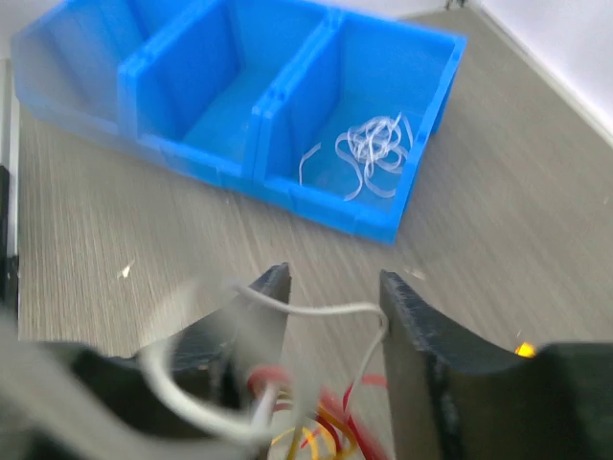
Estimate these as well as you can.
[request] Which one is farther, camera-wise: the spot at pixel 218,73 or the spot at pixel 492,333?
[reply] The spot at pixel 218,73
[request] Which one is farther, camera-wise: the spot at pixel 195,103 or the blue bin seen at 315,196?
[reply] The spot at pixel 195,103
[request] Which one is farther, camera-wise: the spot at pixel 147,260 or the spot at pixel 569,320?
[reply] The spot at pixel 147,260
[request] Please tell me the depth of the spot at pixel 348,317 as seen from the camera.
[reply] 39.5 cm
[request] the depth at the spot at pixel 454,240?
[reply] 43.7 cm
[request] dist the spot at pixel 454,240 to the blue bin seen at 315,196?
[reply] 16.0 cm
[request] What distance is there between the spot at pixel 147,260 and the spot at pixel 348,317?
[reply] 21.5 cm
